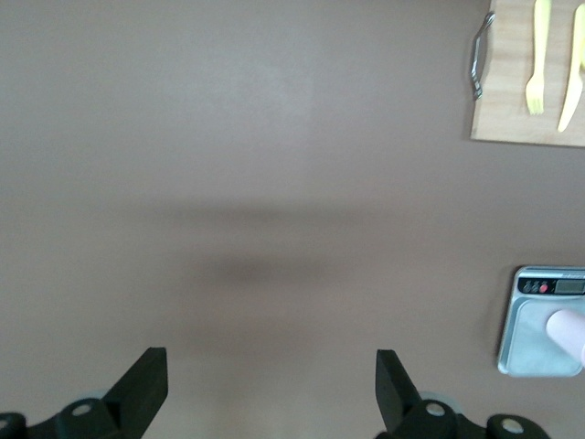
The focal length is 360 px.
Question: How far away does the point at (429, 210) sit from the point where this was shot, in centimeters?
Answer: 56.8

Question: How far apart are the point at (429, 210) and the point at (154, 85) in real space, point to point, in centimeters?
Answer: 45.4

Question: At what distance from the camera does the point at (296, 148) appear, in centimeters?
Answer: 52.9

Question: Roughly how far is the point at (212, 15) from the point at (296, 148) in the actual scene, in centimeters?
Answer: 21.2

Question: How far from the camera would you say the point at (154, 85) is, in centimeters?
Answer: 49.3

Question: Is the point at (540, 245) in front of the point at (212, 15), as seen from the camera? Answer yes or no.
Answer: No.

